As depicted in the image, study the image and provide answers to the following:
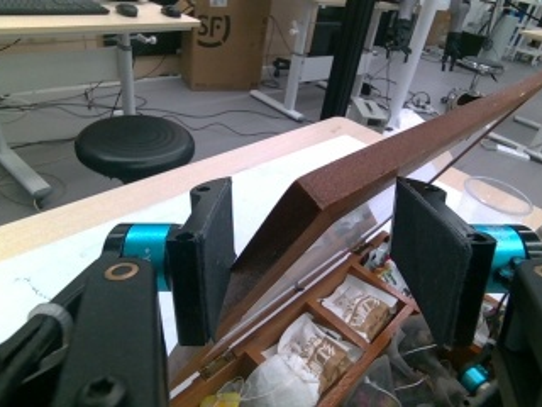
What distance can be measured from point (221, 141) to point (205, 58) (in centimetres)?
76.6

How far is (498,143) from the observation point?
2.44 metres

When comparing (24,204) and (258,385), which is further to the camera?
(24,204)

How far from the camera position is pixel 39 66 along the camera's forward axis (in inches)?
61.69

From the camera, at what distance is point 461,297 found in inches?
3.01

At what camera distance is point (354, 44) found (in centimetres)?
139.6

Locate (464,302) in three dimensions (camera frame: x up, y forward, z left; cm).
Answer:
(-2.1, 7.7, -4.1)

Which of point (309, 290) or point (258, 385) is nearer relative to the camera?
point (258, 385)

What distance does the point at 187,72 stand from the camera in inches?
101.82

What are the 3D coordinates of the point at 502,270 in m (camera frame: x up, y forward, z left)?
(-0.015, 0.078, -0.050)

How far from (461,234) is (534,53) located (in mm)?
5746

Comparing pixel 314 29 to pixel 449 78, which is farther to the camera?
pixel 449 78

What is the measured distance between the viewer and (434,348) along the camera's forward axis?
0.859 feet

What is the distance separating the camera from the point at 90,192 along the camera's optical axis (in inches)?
61.29

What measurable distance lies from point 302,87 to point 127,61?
4.809 feet

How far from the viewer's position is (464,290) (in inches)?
2.99

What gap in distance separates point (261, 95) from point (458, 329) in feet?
8.61
